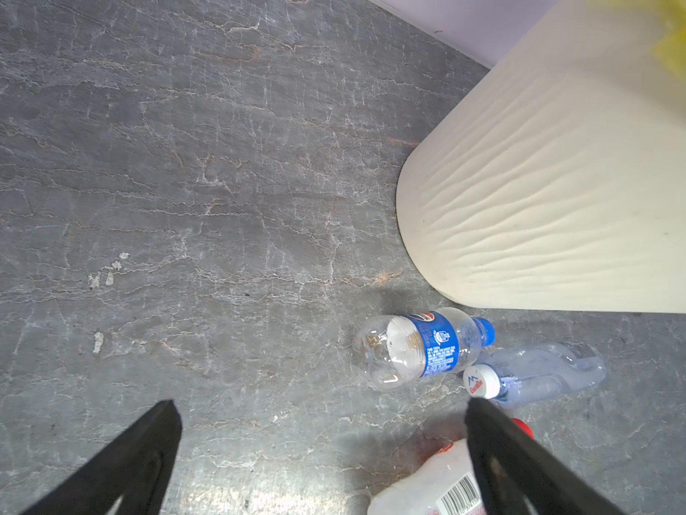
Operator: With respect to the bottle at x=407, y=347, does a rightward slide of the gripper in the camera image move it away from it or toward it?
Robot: Toward it
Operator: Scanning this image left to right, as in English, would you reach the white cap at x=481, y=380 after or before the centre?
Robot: After
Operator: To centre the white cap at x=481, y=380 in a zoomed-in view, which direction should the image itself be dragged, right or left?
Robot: Left
